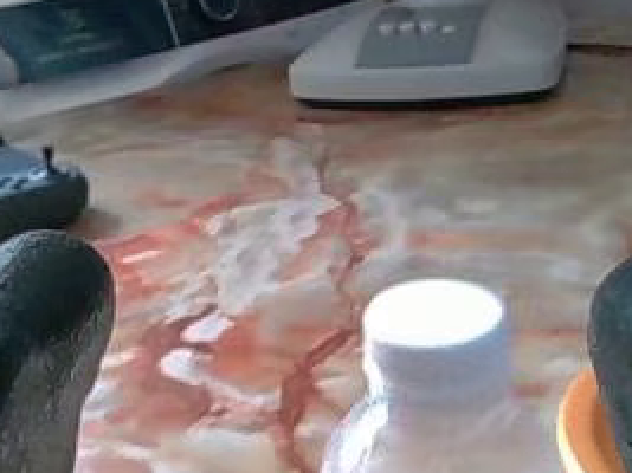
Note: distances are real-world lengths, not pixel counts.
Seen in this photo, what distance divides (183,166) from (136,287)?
8.30 inches

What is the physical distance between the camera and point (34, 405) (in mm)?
78

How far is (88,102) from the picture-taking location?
40.94 inches

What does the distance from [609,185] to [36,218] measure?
1.198 ft

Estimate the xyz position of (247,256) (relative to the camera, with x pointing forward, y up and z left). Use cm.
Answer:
(56.1, -1.2, 4.1)

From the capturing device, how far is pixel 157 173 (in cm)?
72.5

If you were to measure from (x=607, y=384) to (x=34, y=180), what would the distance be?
55.9 cm

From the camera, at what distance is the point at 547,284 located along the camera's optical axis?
1.620 ft

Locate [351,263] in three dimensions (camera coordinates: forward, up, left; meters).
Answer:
(0.540, -0.015, -0.019)

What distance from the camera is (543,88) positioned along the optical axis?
0.797 m

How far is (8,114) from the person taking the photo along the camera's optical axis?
3.302 feet

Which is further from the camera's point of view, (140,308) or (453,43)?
(453,43)

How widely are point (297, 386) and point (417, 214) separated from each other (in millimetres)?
202

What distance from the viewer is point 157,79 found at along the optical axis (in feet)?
3.555

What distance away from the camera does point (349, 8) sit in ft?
4.157

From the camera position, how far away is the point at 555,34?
85.8 centimetres

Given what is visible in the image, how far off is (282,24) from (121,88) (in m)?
0.247

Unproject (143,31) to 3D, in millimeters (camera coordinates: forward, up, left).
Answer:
(1093, 234, 198)

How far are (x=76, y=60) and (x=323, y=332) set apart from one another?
26.85 inches
